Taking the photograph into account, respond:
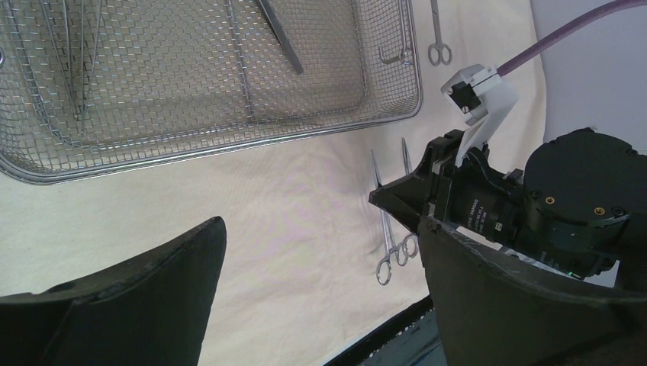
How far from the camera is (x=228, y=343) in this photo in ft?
1.015

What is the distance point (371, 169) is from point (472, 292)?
1.022ft

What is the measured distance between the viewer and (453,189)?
0.903ft

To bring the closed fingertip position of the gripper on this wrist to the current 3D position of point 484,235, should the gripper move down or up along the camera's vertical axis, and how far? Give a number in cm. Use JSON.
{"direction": "down", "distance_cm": 2.5}

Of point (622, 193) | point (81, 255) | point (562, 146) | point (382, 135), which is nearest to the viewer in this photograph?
point (622, 193)

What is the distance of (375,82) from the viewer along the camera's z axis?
395 millimetres

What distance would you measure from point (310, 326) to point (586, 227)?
276 mm

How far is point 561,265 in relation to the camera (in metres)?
0.231

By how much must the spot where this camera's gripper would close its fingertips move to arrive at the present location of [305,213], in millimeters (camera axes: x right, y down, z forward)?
(-19, 13, 202)

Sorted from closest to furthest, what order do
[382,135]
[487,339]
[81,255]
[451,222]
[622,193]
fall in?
[487,339] < [622,193] < [81,255] < [451,222] < [382,135]

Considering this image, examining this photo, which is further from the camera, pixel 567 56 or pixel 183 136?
pixel 567 56

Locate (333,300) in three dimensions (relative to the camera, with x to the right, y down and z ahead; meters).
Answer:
(0.010, 0.134, 0.376)

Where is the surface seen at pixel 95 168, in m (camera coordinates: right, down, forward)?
(-0.135, -0.010, 0.191)

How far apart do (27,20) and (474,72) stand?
0.317 metres

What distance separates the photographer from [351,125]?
0.301 metres

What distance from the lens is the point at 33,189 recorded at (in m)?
0.227

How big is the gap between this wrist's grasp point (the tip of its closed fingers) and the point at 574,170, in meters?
0.148

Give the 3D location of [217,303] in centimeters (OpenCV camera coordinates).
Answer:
(-10.0, 11.1, 30.3)

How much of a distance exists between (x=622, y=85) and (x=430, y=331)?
55.9 centimetres

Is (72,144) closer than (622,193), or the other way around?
(622,193)

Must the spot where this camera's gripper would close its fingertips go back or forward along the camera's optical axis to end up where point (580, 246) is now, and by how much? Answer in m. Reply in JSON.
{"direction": "forward", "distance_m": 0.048}

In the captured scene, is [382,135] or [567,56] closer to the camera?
[382,135]

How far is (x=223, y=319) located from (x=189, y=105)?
0.198 metres

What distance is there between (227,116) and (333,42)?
0.152m

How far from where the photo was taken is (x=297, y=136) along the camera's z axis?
27.0cm

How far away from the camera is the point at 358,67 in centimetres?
38.5

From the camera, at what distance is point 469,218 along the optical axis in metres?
0.274
